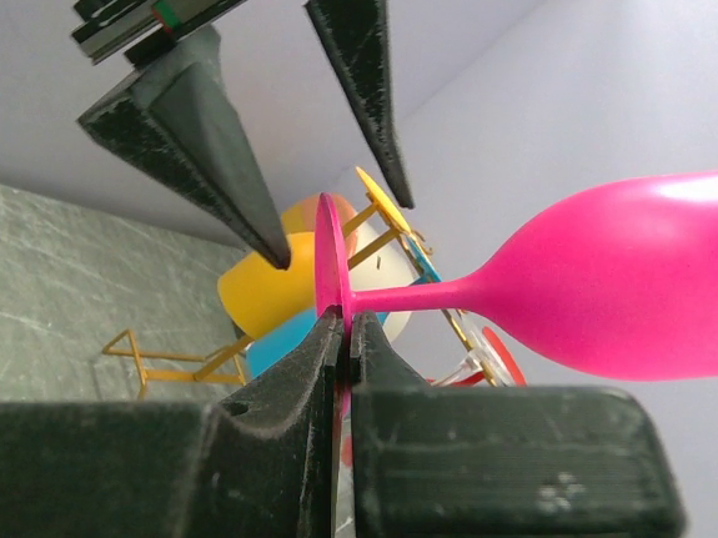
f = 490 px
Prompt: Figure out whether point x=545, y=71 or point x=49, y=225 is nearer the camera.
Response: point x=49, y=225

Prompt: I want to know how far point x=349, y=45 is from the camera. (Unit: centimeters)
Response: 13.7 cm

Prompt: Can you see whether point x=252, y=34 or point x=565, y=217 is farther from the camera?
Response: point x=252, y=34

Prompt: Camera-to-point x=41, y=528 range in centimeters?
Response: 2.9 cm

